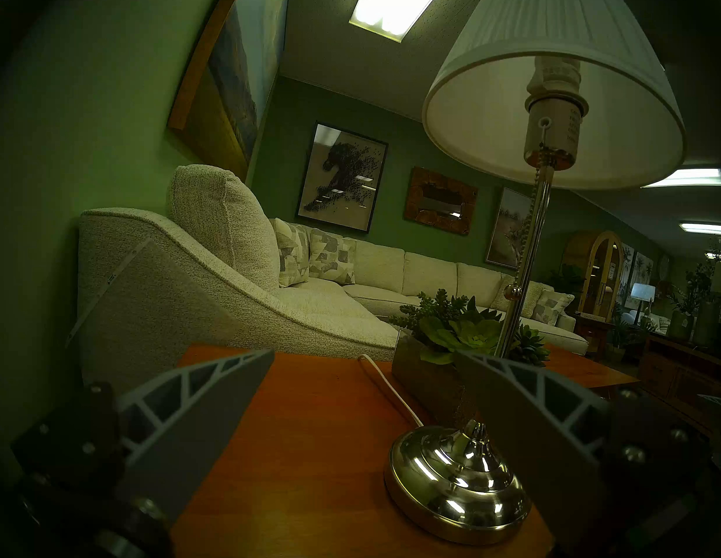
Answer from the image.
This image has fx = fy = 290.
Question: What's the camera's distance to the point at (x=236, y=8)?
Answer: Approx. 29.3 in.

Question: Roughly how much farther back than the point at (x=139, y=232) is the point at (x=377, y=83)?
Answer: Approx. 80.4 in.

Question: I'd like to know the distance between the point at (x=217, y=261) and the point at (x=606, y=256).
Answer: Approx. 194.8 in.

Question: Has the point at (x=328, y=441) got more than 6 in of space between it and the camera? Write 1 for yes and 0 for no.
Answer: 1

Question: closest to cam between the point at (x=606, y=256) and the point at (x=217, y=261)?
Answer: The point at (x=217, y=261).

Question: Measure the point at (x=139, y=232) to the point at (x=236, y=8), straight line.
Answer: Approx. 34.1 in.

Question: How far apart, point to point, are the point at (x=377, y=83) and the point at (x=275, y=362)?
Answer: Approx. 111.8 in.

